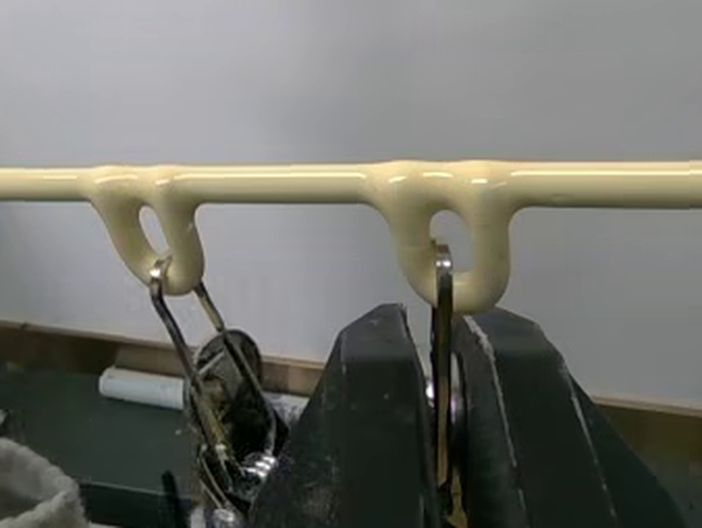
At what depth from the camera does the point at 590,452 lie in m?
0.07

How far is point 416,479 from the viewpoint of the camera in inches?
2.66

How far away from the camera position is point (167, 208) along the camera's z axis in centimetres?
13.5

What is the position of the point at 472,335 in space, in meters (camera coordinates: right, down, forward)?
(0.014, 0.008, 0.090)

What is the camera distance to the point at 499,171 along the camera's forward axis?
0.368 feet

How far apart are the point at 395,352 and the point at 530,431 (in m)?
0.02

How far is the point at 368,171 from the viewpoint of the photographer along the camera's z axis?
0.12m

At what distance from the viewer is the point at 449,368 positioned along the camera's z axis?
9.9cm

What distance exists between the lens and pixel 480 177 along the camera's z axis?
11.0 cm

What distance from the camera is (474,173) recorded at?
0.361ft

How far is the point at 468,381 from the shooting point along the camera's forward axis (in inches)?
3.44

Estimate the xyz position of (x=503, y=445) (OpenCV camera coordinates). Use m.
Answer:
(0.014, 0.016, 0.073)

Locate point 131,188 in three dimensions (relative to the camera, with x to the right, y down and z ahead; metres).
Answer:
(-0.036, -0.012, 0.132)
